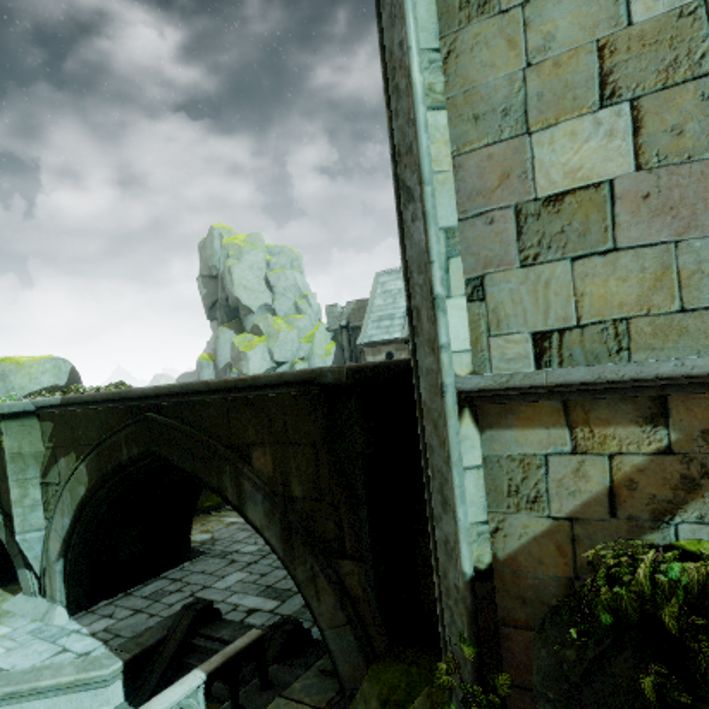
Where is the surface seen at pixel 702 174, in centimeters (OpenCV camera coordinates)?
(207, -107, 375)

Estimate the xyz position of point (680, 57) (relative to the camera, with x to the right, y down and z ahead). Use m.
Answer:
(1.94, -1.79, 3.79)

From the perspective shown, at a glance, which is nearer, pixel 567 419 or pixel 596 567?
pixel 596 567

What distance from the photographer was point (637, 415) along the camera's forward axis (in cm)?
394

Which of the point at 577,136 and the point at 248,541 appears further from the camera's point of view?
the point at 248,541

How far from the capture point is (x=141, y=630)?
34.5ft

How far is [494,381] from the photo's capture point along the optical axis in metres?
4.23

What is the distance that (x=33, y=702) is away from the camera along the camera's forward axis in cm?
877

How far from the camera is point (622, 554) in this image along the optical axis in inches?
146

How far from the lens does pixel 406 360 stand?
7152mm

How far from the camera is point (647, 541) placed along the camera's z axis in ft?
12.9

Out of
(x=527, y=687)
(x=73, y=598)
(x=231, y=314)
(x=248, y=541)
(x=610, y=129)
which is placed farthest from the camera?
(x=231, y=314)

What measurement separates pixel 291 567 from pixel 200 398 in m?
3.14

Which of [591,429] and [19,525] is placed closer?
[591,429]

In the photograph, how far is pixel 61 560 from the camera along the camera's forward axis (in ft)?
37.3

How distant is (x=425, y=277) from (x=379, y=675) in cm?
499

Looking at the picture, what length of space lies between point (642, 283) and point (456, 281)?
1.21 m

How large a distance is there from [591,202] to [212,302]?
56532 millimetres

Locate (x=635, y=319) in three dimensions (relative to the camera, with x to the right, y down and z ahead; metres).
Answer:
(1.80, -0.21, 3.93)

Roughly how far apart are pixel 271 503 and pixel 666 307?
6.21m

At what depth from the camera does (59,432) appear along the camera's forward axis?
11.3 meters

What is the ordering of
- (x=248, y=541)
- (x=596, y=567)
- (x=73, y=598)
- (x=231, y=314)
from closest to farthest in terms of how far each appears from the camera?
1. (x=596, y=567)
2. (x=73, y=598)
3. (x=248, y=541)
4. (x=231, y=314)

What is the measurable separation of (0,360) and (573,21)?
20.6 metres
